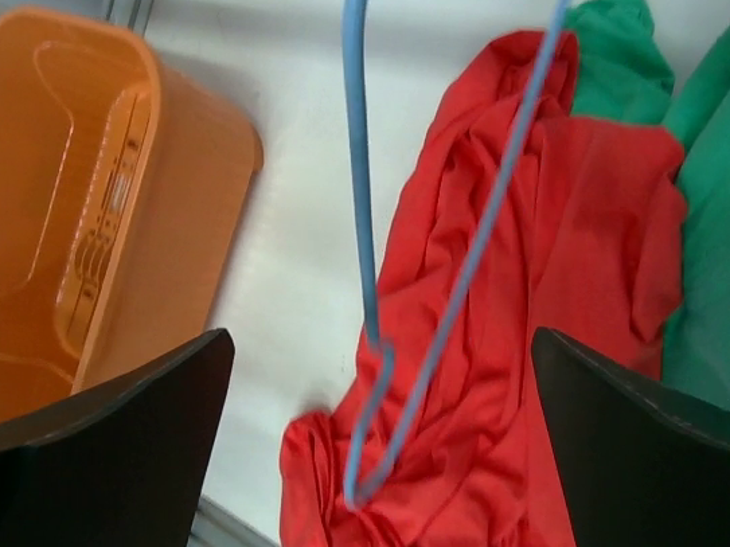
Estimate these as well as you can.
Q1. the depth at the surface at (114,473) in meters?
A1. approximately 0.088 m

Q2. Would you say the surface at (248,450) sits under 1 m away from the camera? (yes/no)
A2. yes

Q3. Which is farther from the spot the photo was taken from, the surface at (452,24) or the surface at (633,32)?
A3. the surface at (452,24)

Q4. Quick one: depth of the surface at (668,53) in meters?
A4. approximately 0.412 m

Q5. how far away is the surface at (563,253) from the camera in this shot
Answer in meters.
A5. approximately 0.350 m

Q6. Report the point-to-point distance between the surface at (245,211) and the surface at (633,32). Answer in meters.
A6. approximately 0.409 m

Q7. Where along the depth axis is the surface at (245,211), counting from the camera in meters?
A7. approximately 0.590 m

